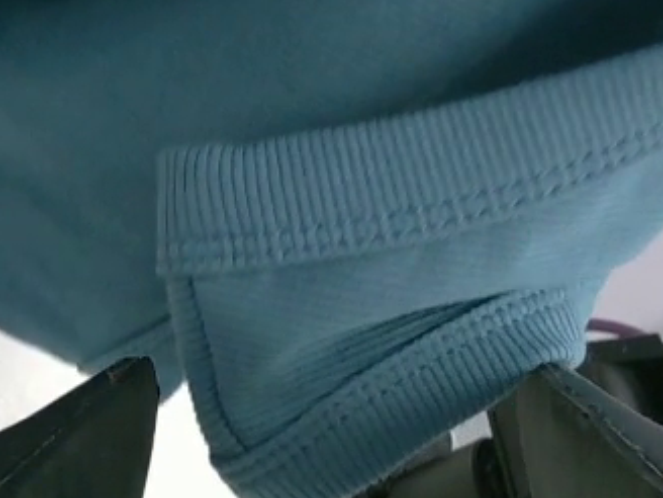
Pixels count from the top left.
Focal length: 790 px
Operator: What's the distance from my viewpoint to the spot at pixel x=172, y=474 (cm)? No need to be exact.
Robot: The camera is 30 centimetres from the spot at pixel x=172, y=474.
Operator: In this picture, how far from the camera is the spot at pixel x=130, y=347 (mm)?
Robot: Maybe 165 millimetres.
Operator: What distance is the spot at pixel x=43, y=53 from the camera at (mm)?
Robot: Roughly 134 millimetres.
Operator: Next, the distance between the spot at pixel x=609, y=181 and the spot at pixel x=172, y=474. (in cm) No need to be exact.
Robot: Just about 23 centimetres.
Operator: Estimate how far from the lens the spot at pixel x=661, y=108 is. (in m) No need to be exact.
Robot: Roughly 0.11 metres.
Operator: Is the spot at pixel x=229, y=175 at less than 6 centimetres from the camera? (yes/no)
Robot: no
